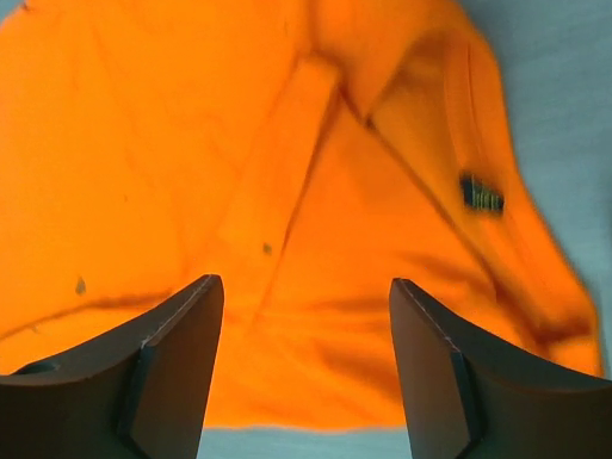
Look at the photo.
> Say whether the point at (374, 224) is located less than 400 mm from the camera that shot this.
yes
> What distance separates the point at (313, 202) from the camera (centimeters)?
approximately 23.6 cm
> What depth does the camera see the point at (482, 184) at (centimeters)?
approximately 18.8 cm
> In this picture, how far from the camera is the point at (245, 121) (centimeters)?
approximately 24.1 cm
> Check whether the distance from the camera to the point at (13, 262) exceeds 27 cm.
yes
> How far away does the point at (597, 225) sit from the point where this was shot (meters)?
approximately 0.182 m
